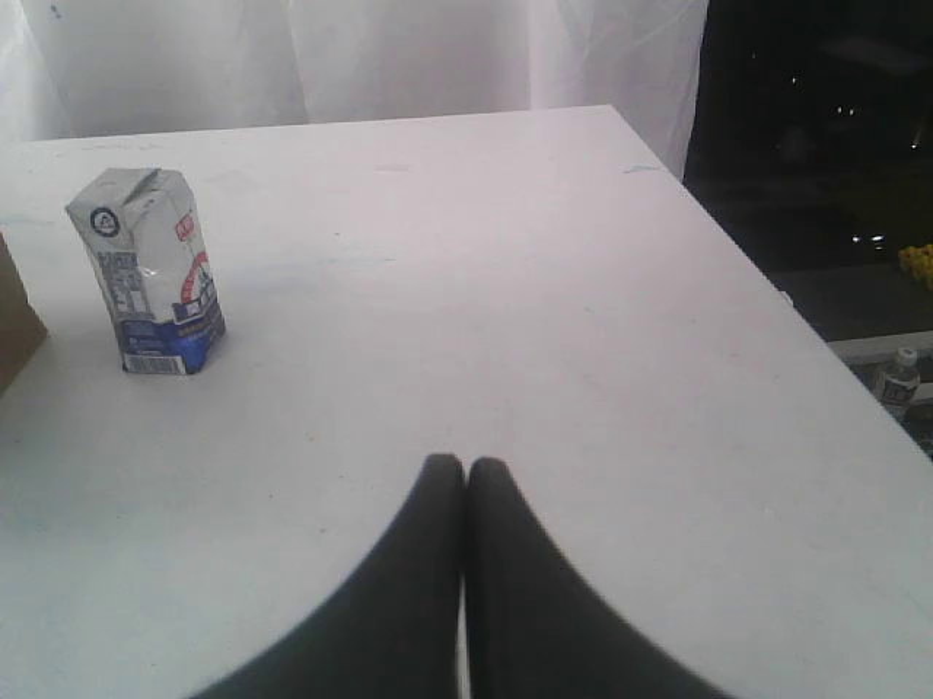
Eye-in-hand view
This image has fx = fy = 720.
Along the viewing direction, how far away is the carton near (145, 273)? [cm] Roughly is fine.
Roughly 36 cm
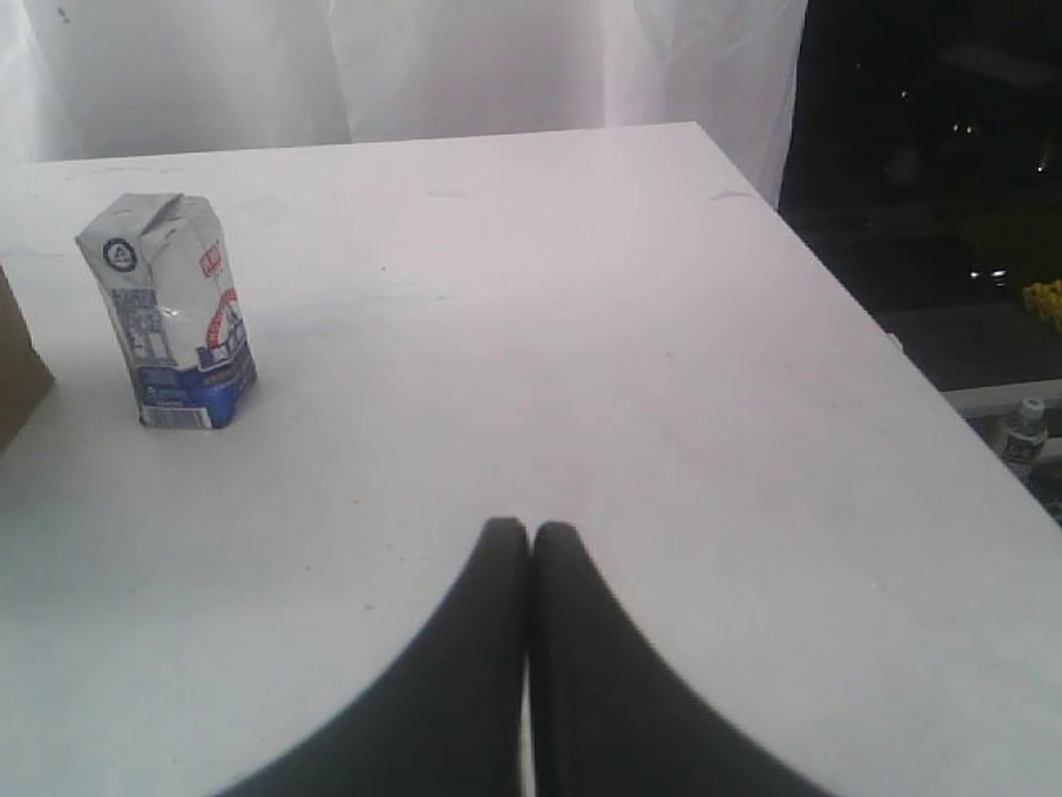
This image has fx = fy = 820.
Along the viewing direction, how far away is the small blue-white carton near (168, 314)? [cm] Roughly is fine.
Roughly 36 cm
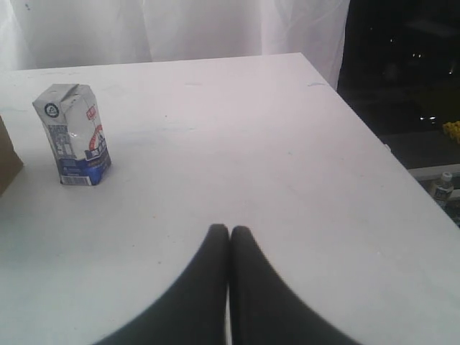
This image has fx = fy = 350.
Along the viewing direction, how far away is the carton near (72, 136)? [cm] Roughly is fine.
Roughly 36 cm
